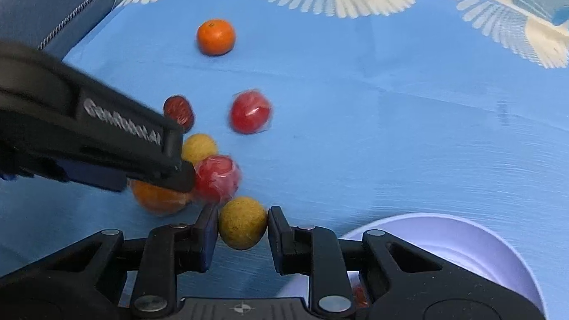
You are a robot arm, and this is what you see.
Suppose a lens blur is added that grows stronger with distance from the camera. Which of the small orange fruit at (x=217, y=36) or the tan round fruit at (x=242, y=220) would be more blurred?

The small orange fruit

If the image were displayed upside down on a monitor, which of the small orange fruit at (x=217, y=36) or the tan round fruit at (x=242, y=220) would a viewer see further down the screen?

The small orange fruit

Comparing closeness to the camera, which of these claims is accurate: the tan round fruit at (x=242, y=220) is nearer or the small orange fruit at (x=217, y=36) is nearer?

The tan round fruit is nearer

